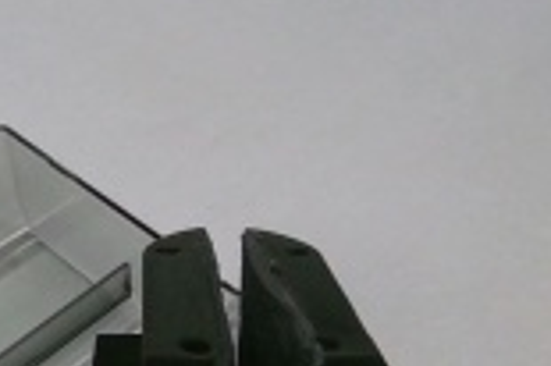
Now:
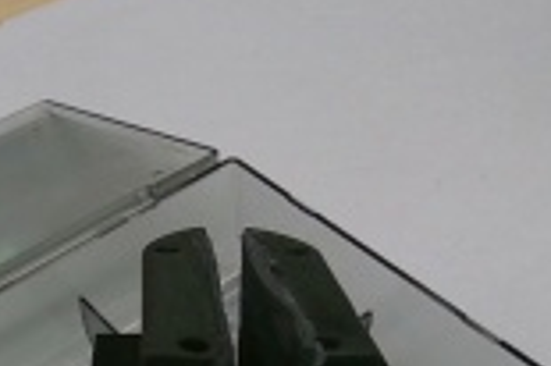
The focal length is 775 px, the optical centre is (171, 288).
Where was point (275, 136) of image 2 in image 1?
[69, 102]
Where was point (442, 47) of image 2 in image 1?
[232, 12]
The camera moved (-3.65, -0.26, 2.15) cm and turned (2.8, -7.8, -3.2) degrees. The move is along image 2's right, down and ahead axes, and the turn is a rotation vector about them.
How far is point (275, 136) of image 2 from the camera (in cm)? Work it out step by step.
Match in image 1: (69, 102)
Lens distortion: small
Corrected for the turn = (69, 102) rotated by (-2.8, 7.8, 3.2) degrees = (185, 141)
Parallax in x = 185 - 275 = -90 px
Pixels from centre = 185 - 171 = 14 px
Depth = (focal length × move right - pixels from centre × move ahead) / parallax = (775 × (-3.65) - 14 × 2.15) / (-90) = (-2828.75 - 30.1) / (-90) = -2858.85 / (-90) = 31.8 cm
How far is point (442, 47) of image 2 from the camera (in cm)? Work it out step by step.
Match in image 1: (232, 12)
Lens distortion: small
Corrected for the turn = (232, 12) rotated by (-2.8, 7.8, 3.2) degrees = (353, 55)
Parallax in x = 353 - 442 = -89 px
Pixels from centre = 353 - 171 = 182 px
Depth = (focal length × move right - pixels from centre × move ahead) / parallax = (775 × (-3.65) - 182 × 2.15) / (-89) = (-2828.75 - 391.3) / (-89) = -3220.05 / (-89) = 36.2 cm
